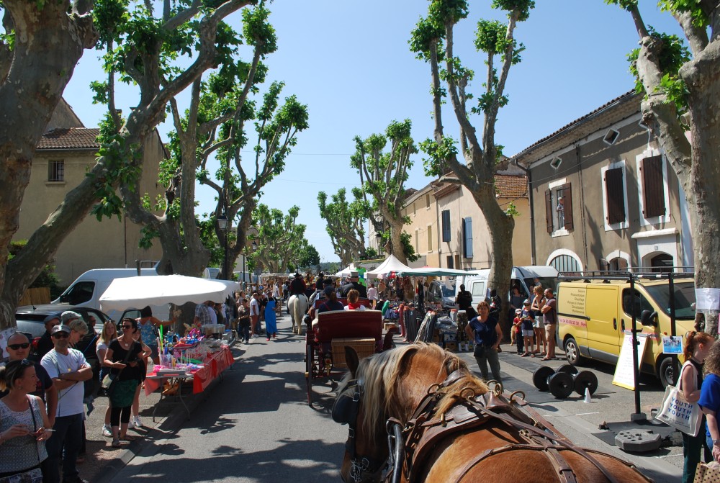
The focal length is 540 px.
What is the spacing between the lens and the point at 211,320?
44.5ft

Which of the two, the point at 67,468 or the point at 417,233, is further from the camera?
the point at 417,233

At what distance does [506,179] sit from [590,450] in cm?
2911

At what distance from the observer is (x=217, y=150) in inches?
887

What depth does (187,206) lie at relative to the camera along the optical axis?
592 inches

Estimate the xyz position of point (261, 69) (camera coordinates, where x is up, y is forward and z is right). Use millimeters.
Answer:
(5684, 17750, -3270)

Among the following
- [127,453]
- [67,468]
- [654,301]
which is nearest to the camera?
[67,468]

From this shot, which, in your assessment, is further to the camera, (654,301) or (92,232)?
(92,232)

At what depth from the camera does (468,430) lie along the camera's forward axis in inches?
94.1

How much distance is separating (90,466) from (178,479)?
3.78ft

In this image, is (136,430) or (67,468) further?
(136,430)

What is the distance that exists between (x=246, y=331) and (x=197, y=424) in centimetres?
1011

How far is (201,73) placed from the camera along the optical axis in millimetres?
9922

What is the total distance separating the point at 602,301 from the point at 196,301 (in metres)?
7.92

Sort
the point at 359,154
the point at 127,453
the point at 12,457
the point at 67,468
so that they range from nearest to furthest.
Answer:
the point at 12,457 → the point at 67,468 → the point at 127,453 → the point at 359,154

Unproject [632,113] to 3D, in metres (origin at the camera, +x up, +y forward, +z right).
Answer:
(3.65, 15.32, 7.77)

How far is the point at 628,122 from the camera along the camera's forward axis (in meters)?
15.6

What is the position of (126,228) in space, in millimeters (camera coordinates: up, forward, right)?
(676, 28016, -12180)

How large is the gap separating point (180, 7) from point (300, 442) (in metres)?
10.4

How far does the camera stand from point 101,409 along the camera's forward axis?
8773 millimetres

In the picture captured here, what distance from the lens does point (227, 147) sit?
2122 cm

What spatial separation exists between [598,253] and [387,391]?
15965 millimetres

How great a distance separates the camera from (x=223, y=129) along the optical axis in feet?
68.2
